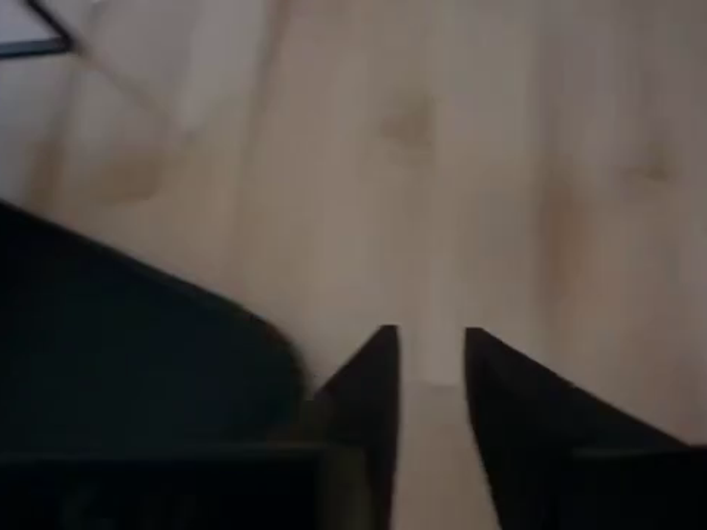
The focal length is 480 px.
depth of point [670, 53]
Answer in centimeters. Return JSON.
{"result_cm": 18.7}
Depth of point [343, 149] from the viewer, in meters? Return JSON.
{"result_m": 0.222}
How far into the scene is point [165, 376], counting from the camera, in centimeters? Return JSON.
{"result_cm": 17.3}
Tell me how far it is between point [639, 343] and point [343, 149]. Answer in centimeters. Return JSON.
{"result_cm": 14.6}
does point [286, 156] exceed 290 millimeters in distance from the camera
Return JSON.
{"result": false}
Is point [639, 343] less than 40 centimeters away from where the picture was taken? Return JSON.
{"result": true}
